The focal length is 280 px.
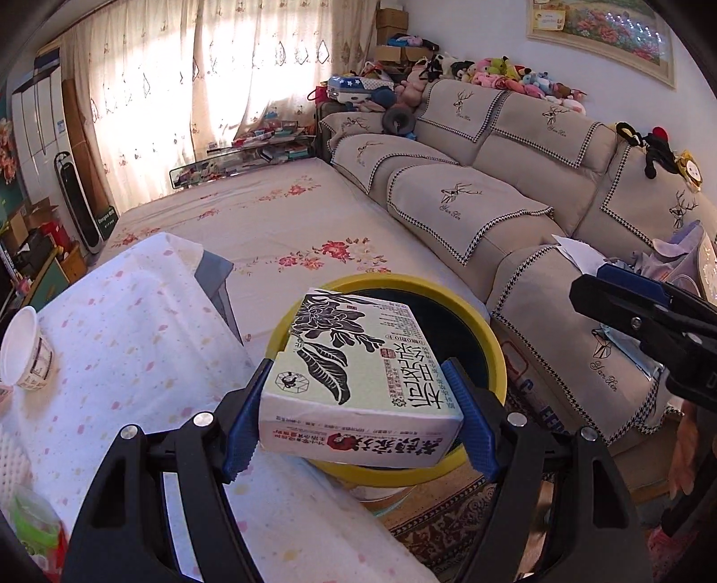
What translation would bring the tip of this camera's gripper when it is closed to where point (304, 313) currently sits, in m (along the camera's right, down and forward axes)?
(-0.028, -0.025, 0.018)

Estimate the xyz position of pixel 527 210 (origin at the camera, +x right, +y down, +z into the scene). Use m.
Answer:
(0.697, -0.345, 0.924)

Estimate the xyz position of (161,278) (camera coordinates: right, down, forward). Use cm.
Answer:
(-21.1, -1.8, 24.6)

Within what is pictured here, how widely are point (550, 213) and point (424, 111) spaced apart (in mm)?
1264

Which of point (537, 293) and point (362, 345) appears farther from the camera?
point (537, 293)

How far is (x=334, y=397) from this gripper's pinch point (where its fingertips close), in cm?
4.3

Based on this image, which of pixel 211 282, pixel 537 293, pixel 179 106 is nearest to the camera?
pixel 211 282

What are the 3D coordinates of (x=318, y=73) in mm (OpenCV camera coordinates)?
(-349, -2080, 1957)

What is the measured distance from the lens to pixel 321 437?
86 mm

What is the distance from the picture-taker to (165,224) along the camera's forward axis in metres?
1.403

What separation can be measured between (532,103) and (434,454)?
167.8cm

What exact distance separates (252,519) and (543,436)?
0.510 feet

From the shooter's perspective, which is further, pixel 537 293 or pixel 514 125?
pixel 514 125

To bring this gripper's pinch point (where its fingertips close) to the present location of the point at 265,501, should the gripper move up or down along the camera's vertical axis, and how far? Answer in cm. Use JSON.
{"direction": "down", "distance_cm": 8.6}

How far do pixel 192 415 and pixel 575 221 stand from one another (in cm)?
142.7

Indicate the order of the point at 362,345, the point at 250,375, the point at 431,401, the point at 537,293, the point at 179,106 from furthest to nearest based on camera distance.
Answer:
the point at 179,106, the point at 537,293, the point at 250,375, the point at 362,345, the point at 431,401

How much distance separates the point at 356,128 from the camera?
167.1 centimetres

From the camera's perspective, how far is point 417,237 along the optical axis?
4.124 ft

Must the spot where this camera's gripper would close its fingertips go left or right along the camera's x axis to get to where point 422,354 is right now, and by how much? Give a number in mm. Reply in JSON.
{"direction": "right", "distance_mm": 32}

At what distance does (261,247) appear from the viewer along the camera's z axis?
3.918 ft

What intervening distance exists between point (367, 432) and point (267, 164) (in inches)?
92.89

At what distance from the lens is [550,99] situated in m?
0.923

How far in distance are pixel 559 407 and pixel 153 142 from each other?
3165 mm

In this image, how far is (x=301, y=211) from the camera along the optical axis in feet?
4.715

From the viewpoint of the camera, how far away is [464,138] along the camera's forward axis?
140.0cm

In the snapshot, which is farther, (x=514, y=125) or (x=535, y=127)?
(x=514, y=125)

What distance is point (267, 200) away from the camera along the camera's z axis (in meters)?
1.553
